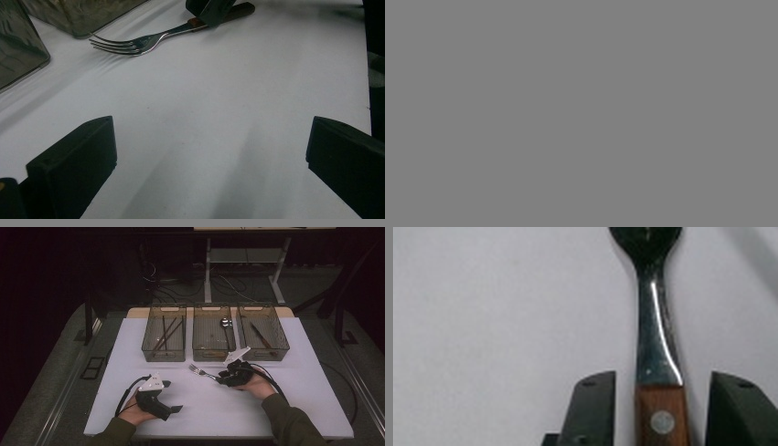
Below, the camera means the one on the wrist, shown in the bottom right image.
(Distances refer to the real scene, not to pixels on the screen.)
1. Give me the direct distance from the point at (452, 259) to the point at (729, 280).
8.7 centimetres.
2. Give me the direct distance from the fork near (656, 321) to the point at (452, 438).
6.4 centimetres.
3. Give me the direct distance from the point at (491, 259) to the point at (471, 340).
2.9 centimetres.
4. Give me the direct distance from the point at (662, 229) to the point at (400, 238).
8.7 centimetres.
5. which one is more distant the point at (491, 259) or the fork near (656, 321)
The point at (491, 259).
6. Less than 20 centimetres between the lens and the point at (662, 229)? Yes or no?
Yes.
